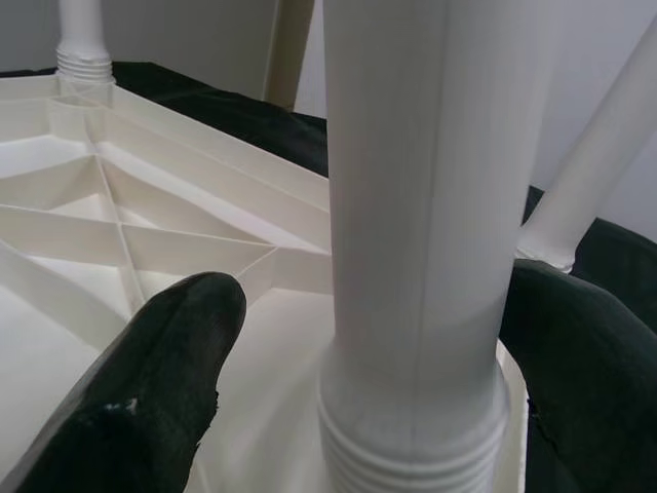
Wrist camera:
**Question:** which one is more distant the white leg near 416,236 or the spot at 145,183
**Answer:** The spot at 145,183 lies farther out.

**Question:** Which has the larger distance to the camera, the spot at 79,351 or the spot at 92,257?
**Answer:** The spot at 92,257, by depth.

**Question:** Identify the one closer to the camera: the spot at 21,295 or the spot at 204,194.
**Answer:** The nearer one is the spot at 21,295.

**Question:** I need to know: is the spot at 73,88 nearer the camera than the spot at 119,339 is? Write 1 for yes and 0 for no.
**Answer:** 0

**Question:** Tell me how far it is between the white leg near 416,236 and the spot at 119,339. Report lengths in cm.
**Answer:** ~5.0 centimeters

